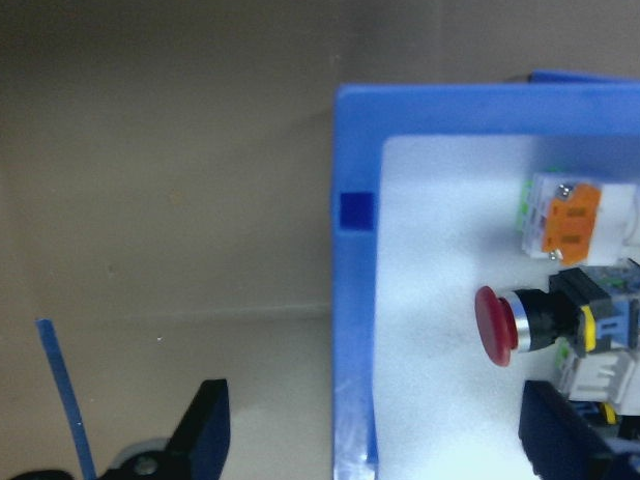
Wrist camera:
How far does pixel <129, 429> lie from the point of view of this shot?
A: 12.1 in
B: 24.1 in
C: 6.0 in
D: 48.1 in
A
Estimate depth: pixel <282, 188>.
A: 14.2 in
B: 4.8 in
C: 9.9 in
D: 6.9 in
C
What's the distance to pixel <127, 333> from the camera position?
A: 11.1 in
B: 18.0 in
A
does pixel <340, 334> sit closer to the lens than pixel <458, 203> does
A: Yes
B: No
A
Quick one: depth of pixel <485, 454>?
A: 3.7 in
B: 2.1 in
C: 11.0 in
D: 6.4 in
C
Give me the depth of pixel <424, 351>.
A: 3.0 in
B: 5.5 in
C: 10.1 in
C
